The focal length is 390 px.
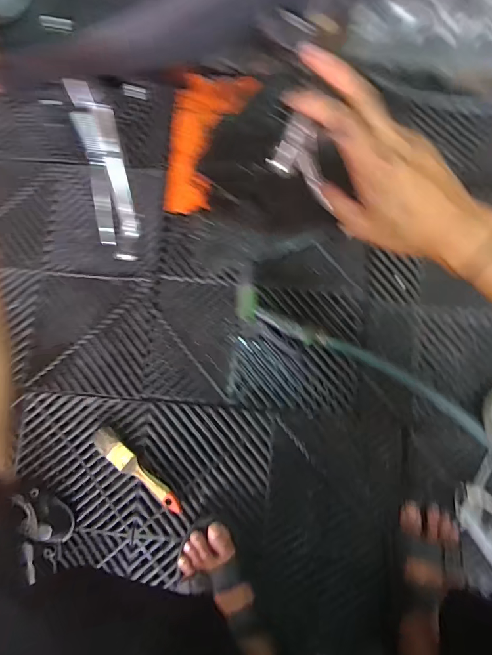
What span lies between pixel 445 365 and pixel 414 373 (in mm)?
54

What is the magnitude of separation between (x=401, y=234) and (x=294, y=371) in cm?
36.6

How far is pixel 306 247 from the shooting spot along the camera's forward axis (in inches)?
26.28

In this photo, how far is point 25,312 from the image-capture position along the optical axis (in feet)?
2.163

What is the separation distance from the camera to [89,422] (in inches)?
24.99

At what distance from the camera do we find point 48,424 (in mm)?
626

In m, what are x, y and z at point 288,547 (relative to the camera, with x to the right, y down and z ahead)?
(0.063, 0.330, 0.591)

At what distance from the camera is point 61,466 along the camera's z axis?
624 mm

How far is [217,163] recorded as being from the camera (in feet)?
2.258

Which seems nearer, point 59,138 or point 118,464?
point 118,464

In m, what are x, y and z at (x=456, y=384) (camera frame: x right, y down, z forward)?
(0.342, 0.091, 0.638)

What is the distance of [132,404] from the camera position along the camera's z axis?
0.628m

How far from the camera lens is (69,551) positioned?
596mm

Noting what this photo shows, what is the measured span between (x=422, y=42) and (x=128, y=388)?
625mm

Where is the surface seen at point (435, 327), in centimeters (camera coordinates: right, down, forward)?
(31.2, -0.2, 64.6)

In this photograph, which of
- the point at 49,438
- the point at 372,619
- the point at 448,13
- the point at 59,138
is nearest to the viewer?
the point at 448,13

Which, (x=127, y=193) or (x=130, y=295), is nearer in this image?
(x=127, y=193)

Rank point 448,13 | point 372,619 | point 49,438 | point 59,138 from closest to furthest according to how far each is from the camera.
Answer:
point 448,13 → point 372,619 → point 49,438 → point 59,138

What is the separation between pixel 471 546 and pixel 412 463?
138 millimetres

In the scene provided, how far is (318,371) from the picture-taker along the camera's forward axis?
639 mm

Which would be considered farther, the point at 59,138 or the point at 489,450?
the point at 59,138

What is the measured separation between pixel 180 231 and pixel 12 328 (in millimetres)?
328

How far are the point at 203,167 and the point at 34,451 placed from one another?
21.95 inches
